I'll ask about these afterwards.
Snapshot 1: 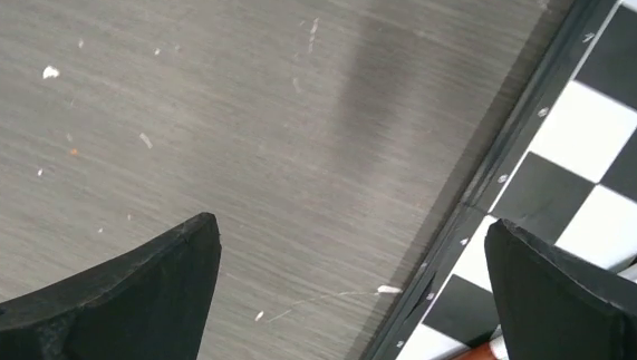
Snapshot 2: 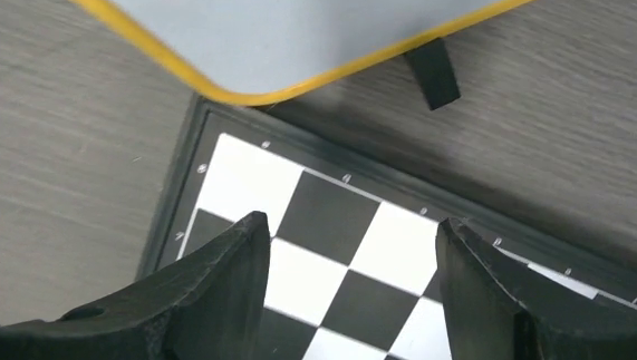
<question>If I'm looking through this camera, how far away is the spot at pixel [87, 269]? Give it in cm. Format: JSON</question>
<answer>{"answer_cm": 25.9}</answer>
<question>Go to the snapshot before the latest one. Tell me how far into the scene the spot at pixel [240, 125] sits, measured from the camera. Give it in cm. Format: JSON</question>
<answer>{"answer_cm": 26.5}</answer>
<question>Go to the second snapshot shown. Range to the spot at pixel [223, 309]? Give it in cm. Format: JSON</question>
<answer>{"answer_cm": 10.2}</answer>
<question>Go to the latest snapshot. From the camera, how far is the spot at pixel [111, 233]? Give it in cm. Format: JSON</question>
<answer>{"answer_cm": 24.9}</answer>
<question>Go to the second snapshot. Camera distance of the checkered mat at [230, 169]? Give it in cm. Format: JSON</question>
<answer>{"answer_cm": 20.5}</answer>
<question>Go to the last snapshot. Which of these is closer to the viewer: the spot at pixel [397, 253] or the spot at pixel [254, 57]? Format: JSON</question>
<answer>{"answer": "spot at pixel [254, 57]"}</answer>
